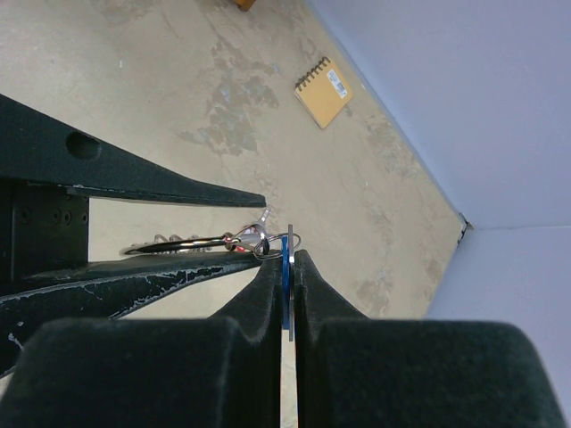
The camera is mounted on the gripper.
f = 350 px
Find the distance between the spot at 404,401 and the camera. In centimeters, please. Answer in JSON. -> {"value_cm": 3.0}
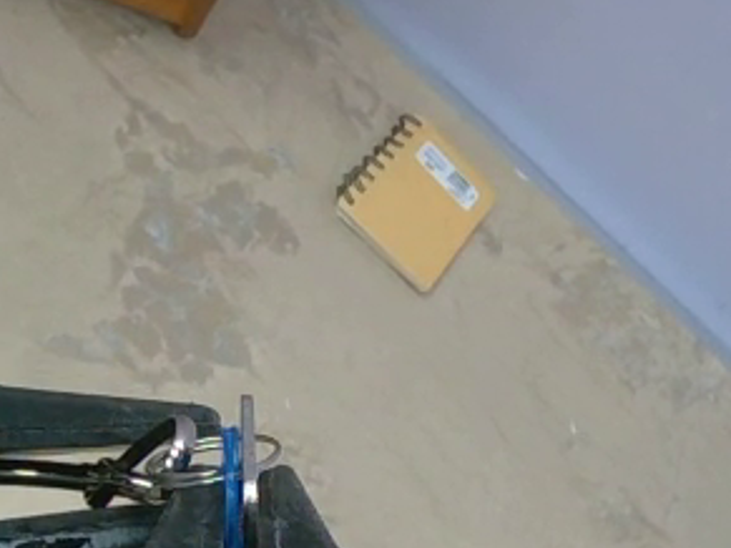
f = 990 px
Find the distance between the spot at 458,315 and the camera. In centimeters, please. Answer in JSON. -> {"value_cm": 64.4}
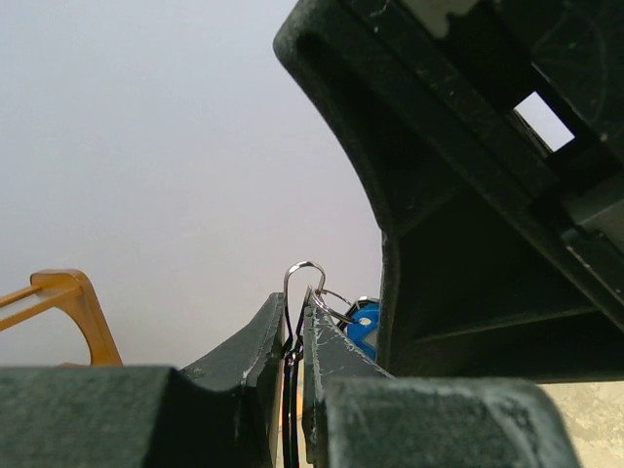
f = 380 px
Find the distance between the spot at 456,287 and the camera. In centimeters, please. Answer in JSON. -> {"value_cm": 9.4}
